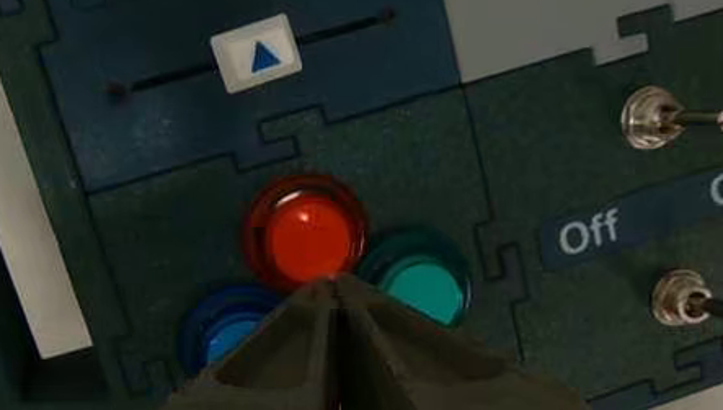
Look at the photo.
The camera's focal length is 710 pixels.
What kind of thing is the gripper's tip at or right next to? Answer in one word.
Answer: Button
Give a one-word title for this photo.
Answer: Controls
How far is the red button located at (x=307, y=232) from me, looking through this camera?
Answer: 17.3 centimetres from the camera.
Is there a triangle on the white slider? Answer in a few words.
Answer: Yes, a blue one.
